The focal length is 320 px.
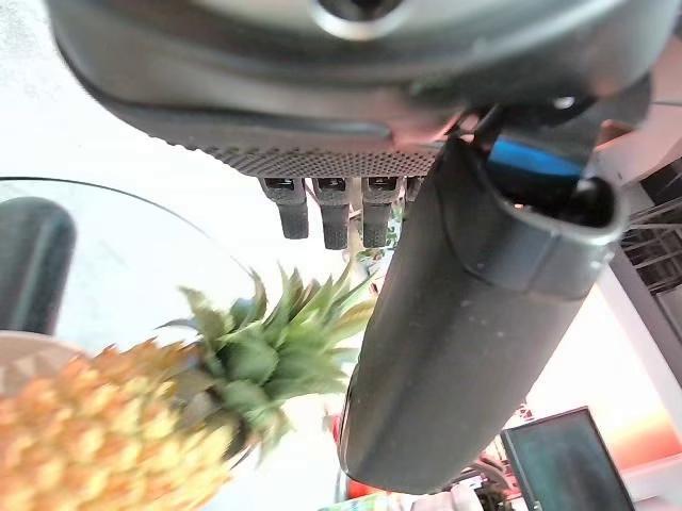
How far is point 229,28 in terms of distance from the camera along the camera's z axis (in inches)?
1.63

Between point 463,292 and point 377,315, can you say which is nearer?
point 463,292

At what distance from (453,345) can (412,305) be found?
1.1 centimetres

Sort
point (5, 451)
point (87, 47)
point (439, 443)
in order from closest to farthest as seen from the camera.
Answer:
point (87, 47), point (439, 443), point (5, 451)

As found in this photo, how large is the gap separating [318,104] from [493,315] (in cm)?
4.5

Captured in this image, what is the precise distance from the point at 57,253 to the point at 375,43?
0.295m

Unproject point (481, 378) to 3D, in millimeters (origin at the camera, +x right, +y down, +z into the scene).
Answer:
(25, 21, 63)

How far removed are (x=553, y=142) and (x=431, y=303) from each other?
0.033 m

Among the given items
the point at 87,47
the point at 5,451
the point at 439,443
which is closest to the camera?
the point at 87,47

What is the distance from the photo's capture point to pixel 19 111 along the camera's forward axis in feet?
2.090

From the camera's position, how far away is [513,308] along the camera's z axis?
5.4cm

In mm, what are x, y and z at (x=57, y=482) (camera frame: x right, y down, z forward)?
(-98, 70, 104)

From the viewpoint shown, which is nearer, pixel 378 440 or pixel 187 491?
pixel 378 440

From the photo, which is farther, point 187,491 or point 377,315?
point 187,491

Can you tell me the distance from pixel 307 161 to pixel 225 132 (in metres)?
0.024

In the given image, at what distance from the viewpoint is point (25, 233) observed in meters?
0.223

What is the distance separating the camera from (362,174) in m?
0.087

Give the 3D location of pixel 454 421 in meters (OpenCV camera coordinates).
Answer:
(0.022, 0.033, 0.071)

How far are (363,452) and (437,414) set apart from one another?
0.029m

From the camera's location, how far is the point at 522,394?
0.222 ft

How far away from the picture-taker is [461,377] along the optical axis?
6.4cm

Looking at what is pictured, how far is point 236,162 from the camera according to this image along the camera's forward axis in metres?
0.079

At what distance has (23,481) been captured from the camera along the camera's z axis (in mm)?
100
